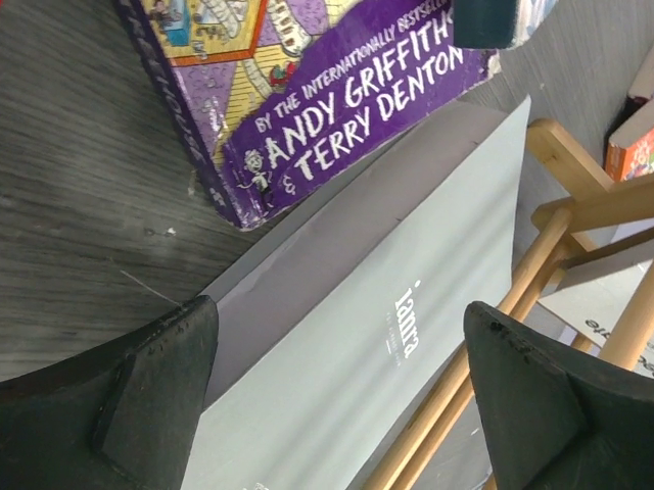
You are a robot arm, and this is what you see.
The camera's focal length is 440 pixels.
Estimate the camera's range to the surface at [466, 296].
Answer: The camera is 26.2 centimetres from the surface at [466, 296].
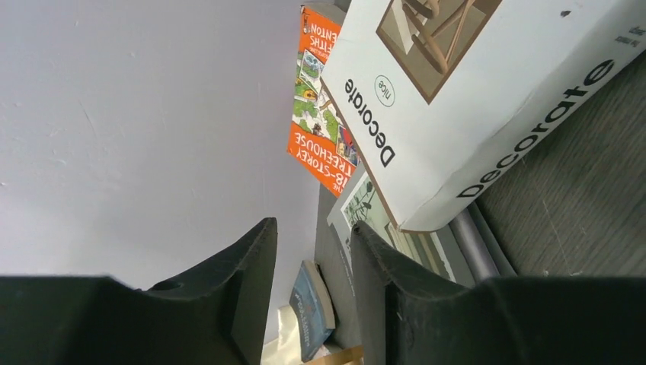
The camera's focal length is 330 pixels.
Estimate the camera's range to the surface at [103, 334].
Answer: The camera is 3.5 centimetres from the surface at [103, 334].
